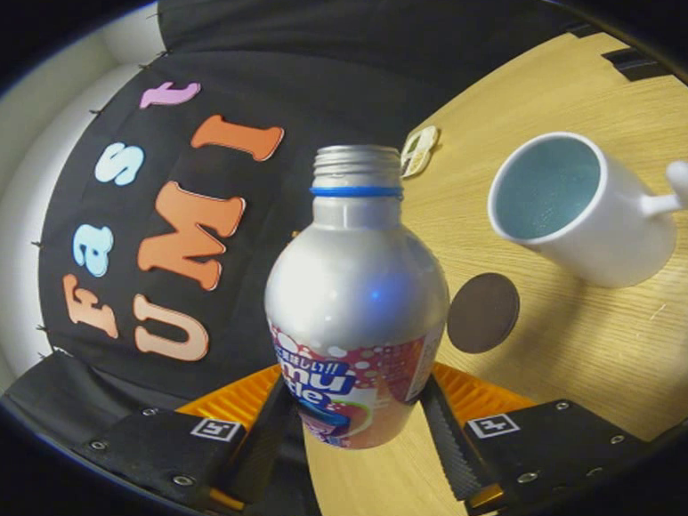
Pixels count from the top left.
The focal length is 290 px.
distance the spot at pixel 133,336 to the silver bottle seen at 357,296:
93.6 centimetres.
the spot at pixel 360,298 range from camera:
8.2 centimetres.
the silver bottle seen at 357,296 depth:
8.2 centimetres.
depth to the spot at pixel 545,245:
9.2 centimetres.
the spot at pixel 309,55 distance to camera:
62.0 centimetres.
